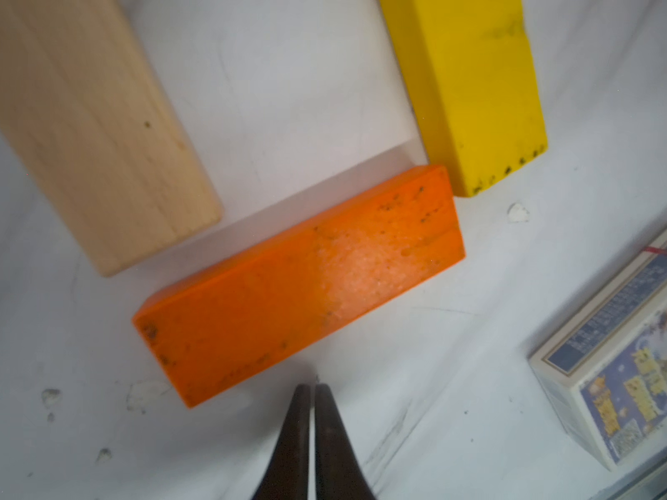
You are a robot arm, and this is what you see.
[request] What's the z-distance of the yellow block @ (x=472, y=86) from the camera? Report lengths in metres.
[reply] 0.076 m
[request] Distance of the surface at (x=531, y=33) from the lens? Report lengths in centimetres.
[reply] 9.3 cm
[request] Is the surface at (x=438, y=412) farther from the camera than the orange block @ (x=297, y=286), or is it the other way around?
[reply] the surface at (x=438, y=412)
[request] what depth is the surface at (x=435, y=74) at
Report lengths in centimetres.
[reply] 7.2 cm
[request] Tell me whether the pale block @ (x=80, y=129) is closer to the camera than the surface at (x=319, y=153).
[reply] yes
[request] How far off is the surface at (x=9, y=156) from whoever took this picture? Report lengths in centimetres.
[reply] 5.8 cm
